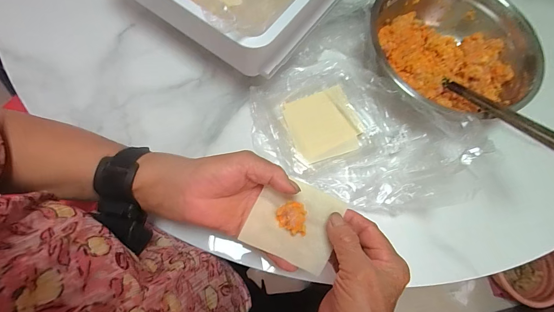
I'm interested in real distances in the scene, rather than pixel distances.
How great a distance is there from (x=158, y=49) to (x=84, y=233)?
0.308 m

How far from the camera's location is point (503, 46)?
42.9cm

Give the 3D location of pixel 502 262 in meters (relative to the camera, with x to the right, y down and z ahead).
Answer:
(0.282, 0.133, 0.368)

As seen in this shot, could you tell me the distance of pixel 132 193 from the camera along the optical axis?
271mm

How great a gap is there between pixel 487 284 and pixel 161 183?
1.253 meters

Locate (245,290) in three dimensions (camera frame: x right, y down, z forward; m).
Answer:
(-0.042, 0.179, 0.392)

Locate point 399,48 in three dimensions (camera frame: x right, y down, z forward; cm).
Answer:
(18.0, -15.7, 43.2)

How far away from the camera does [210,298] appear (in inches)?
11.57

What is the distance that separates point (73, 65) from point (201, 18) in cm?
23.5

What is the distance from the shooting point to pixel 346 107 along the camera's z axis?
0.408 metres

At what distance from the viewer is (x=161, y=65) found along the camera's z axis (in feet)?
1.388

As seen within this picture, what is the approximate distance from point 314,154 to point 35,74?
396 mm

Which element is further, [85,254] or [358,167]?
[358,167]

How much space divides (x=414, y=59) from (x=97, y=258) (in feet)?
1.488

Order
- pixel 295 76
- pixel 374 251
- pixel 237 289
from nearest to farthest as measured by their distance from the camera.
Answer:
pixel 374 251 < pixel 237 289 < pixel 295 76

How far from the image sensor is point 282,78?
0.405 meters

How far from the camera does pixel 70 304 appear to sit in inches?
6.91

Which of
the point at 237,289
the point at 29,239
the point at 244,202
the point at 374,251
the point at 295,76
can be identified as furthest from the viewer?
the point at 295,76

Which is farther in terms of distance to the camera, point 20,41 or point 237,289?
point 20,41

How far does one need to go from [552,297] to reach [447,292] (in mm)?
329

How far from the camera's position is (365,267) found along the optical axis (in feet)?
0.746

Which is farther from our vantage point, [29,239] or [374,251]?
[374,251]

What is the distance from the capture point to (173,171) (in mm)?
268
